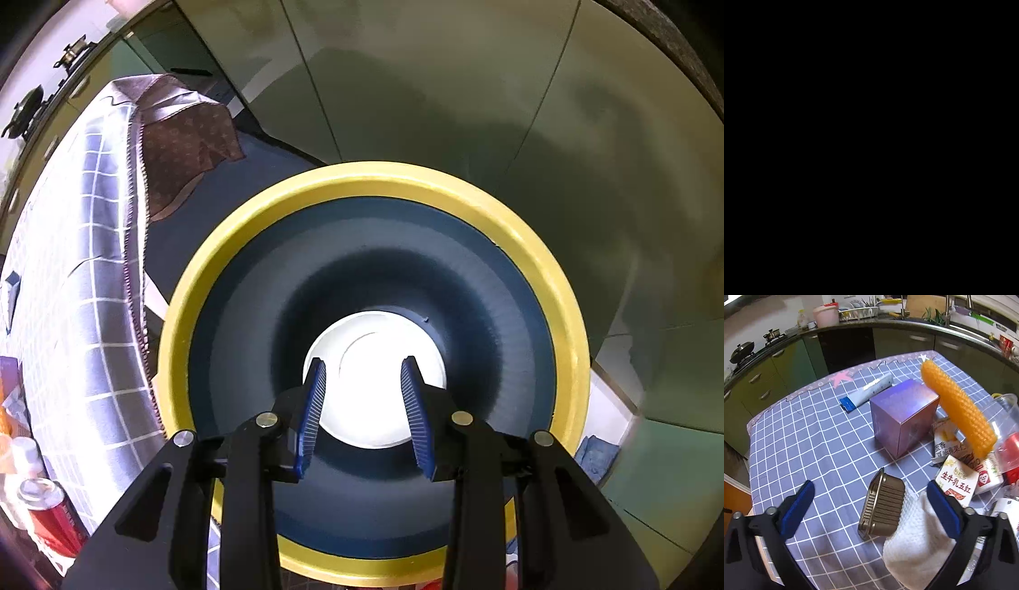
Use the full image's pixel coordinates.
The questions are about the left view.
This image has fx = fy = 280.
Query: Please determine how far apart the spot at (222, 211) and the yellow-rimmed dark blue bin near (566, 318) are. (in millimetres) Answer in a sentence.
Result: Measured in 3D, the distance from the spot at (222, 211) to the yellow-rimmed dark blue bin near (566, 318) is 1091 millimetres.
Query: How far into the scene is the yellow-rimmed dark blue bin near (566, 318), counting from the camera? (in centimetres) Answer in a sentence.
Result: From the lens, the yellow-rimmed dark blue bin near (566, 318) is about 10.5 centimetres away.
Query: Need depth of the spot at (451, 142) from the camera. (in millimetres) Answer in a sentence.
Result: In this image, the depth of the spot at (451, 142) is roughly 377 millimetres.
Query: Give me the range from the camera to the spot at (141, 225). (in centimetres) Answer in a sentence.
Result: From the viewpoint of this photo, the spot at (141, 225) is 14.6 centimetres away.
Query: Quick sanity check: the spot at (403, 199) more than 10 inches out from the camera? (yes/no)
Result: No
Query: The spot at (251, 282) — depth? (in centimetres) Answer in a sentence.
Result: The camera is separated from the spot at (251, 282) by 16.4 centimetres.
